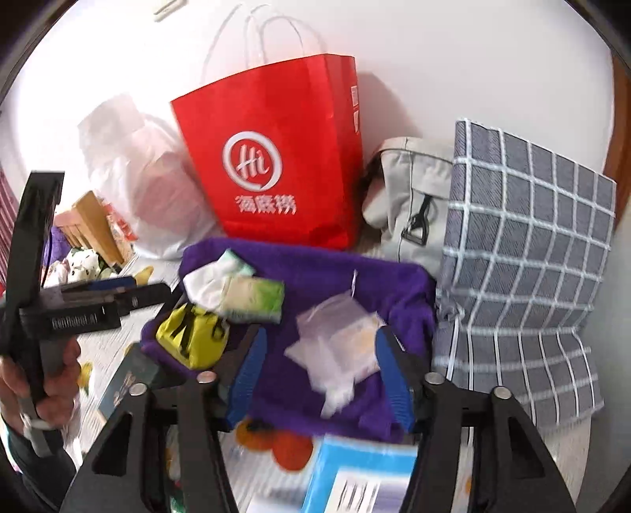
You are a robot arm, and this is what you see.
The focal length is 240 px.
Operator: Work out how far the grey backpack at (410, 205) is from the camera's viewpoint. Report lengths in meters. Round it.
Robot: 0.27 meters
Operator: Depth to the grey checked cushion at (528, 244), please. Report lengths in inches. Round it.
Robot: 7 inches
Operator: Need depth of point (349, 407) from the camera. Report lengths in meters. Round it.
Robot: 0.21 meters
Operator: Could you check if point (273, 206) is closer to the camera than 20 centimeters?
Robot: no
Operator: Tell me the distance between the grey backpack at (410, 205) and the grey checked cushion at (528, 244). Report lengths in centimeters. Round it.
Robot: 15 centimeters
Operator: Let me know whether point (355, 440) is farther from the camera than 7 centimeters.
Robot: yes
